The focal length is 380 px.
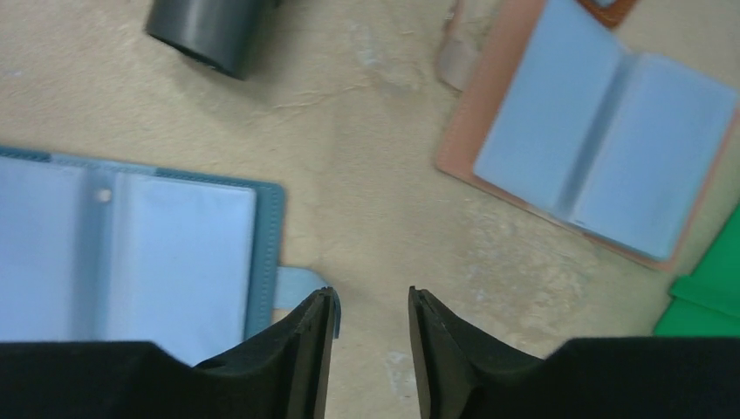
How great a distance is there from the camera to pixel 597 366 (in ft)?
0.12

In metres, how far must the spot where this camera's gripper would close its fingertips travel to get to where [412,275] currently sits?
0.06

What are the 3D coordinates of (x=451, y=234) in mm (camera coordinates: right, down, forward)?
(41, 11, 206)

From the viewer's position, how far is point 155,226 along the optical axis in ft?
0.57

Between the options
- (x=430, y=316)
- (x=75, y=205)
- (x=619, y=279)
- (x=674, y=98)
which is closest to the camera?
(x=430, y=316)

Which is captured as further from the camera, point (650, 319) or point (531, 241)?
point (650, 319)

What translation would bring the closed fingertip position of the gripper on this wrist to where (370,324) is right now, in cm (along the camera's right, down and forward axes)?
(-0.1, 2.3, 5.7)

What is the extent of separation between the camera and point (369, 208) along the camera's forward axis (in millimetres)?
195

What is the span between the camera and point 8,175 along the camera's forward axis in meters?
0.16

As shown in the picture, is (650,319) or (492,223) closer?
(492,223)

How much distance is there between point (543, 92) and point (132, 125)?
195mm

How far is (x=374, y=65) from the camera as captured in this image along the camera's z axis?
187 millimetres

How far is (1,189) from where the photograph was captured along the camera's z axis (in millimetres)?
162

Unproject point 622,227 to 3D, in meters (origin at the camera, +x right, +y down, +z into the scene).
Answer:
(0.133, 0.007, 0.203)

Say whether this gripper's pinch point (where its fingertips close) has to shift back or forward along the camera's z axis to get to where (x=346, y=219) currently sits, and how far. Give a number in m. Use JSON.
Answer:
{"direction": "forward", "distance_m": 0.048}

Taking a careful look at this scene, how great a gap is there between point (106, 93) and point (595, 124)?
0.24m

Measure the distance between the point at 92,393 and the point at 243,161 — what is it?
0.521 ft

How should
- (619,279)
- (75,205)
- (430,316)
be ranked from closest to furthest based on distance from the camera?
(430,316)
(75,205)
(619,279)

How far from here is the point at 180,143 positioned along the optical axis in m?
0.17

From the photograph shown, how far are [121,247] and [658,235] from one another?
273 mm

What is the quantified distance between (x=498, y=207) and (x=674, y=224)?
0.310 ft

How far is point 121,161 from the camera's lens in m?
0.17

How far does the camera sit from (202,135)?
0.579 ft

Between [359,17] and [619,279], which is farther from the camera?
[619,279]

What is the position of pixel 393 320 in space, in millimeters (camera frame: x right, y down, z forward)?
(9, 58, 205)

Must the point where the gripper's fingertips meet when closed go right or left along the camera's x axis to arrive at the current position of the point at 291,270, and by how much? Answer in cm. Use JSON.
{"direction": "left", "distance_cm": 4.1}

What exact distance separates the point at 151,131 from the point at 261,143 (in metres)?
0.05
